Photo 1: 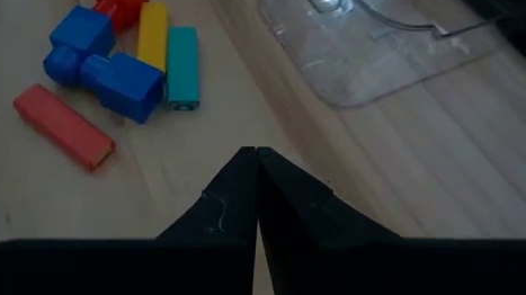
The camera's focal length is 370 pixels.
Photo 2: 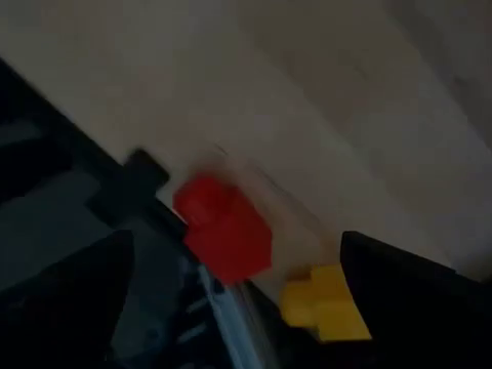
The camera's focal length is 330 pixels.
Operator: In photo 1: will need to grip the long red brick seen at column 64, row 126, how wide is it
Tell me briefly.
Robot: 0.026 metres, roughly.
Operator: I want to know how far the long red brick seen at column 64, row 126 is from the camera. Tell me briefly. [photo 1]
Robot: 0.249 metres from the camera.
